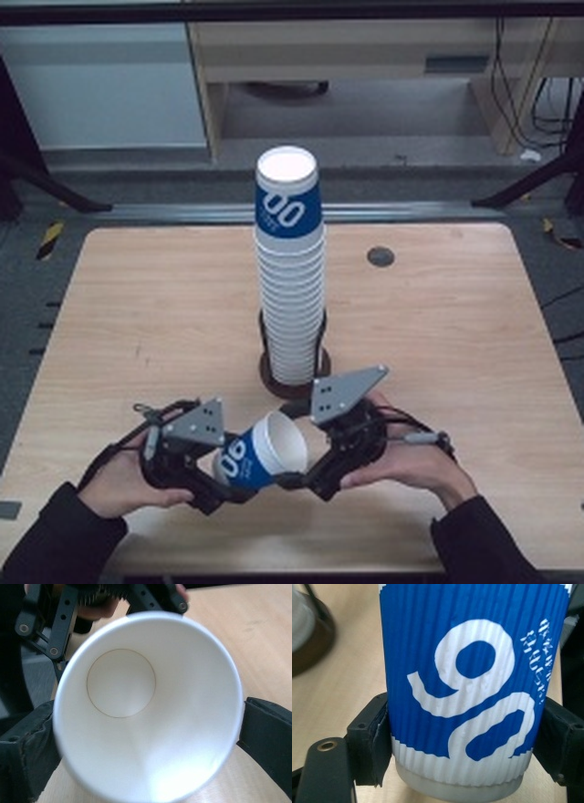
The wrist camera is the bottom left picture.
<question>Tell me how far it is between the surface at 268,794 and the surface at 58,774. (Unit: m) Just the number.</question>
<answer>0.180</answer>
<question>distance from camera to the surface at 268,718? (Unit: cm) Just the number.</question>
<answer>7.2</answer>
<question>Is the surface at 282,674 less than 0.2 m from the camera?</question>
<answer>nope</answer>
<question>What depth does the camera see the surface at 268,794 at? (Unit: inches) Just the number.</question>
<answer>6.5</answer>
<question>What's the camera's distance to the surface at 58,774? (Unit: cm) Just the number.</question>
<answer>17.8</answer>
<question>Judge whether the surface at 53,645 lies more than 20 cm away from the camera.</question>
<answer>nope</answer>
